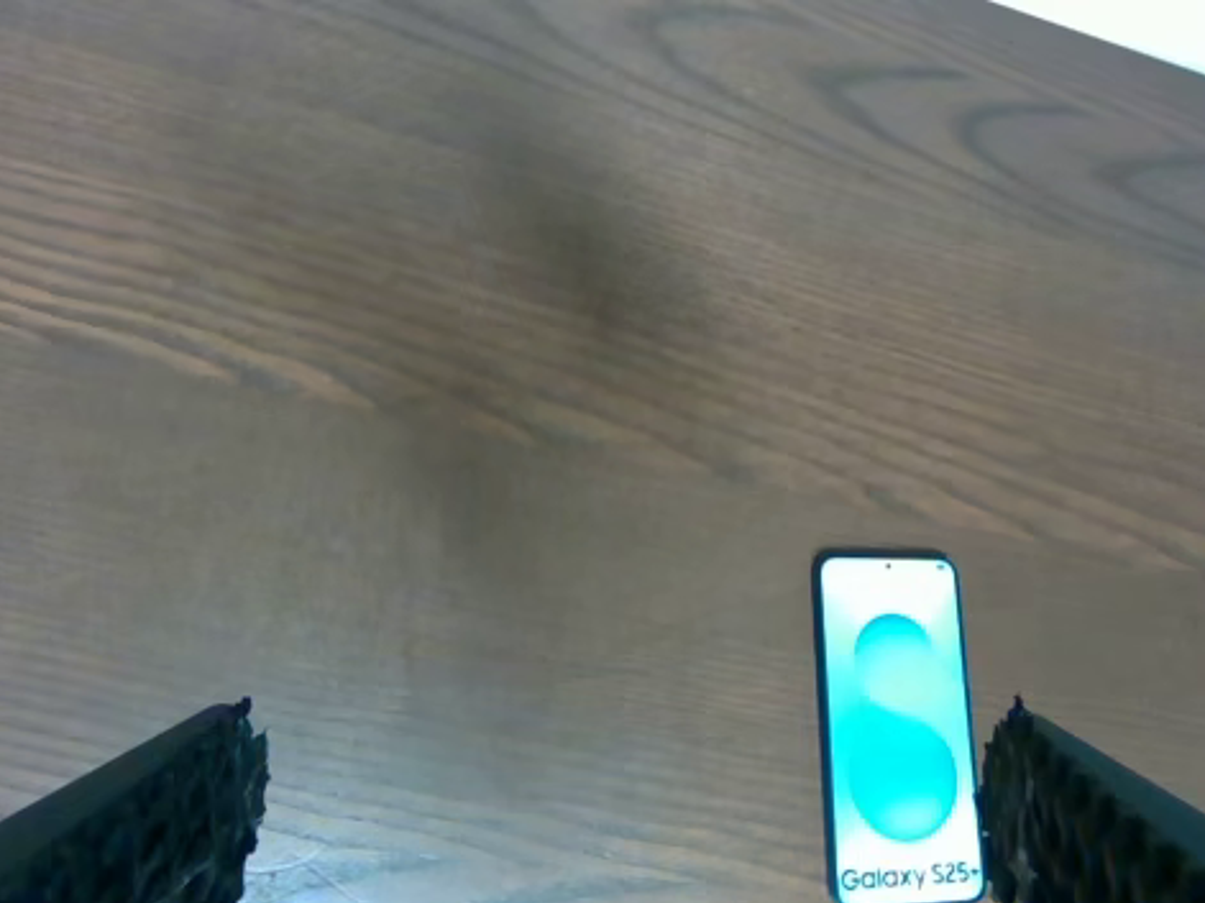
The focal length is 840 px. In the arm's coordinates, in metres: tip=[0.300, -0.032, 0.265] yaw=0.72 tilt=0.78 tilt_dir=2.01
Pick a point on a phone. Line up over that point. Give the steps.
Phone: pixel (894, 691)
Where the gripper would land: (459, 716)
Offset right in the picture ~ 0.199 m
Offset up in the picture ~ 0.012 m
Picture right, in the arm's axes = (cos(yaw), sin(yaw)) = (cos(0.72), sin(0.72)) = (0.752, 0.659)
Picture up, in the arm's axes = (-sin(yaw), cos(yaw)) = (-0.659, 0.752)
Move = offset right * picture right + offset up * picture up = 0.199 * (0.752, 0.659) + 0.012 * (-0.659, 0.752) = (0.142, 0.140) m
Goal = tip + move = (0.300, -0.032) + (0.142, 0.140) = (0.442, 0.108) m
Distance to move = sqrt(0.142**2 + 0.140**2) = 0.199 m
Lined up already (within 0.02 m)? 0.199 >= 0.02, so no
